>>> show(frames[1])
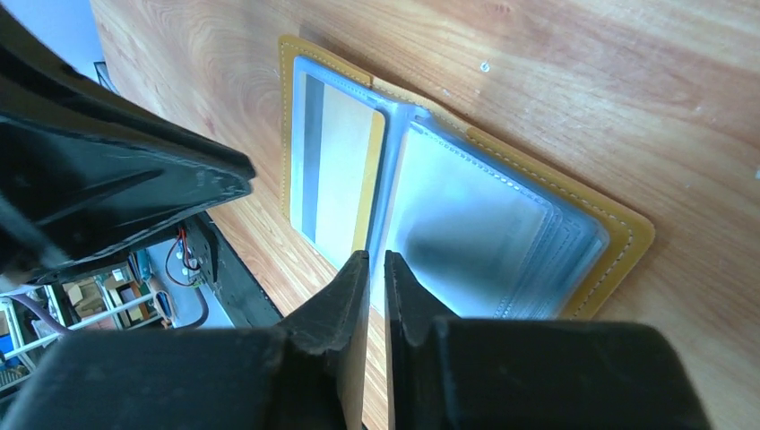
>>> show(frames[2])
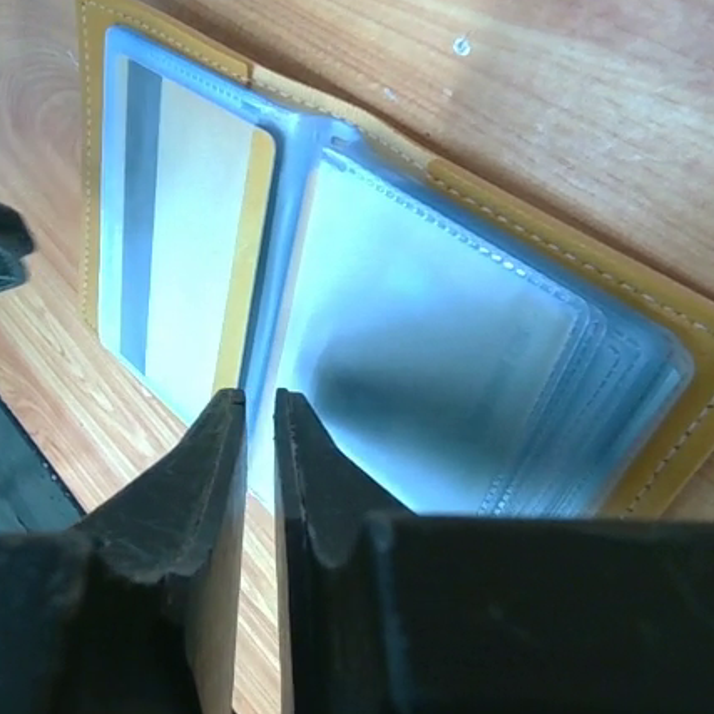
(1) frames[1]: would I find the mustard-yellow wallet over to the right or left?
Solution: Right
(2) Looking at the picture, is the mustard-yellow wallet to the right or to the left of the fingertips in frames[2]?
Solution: Right
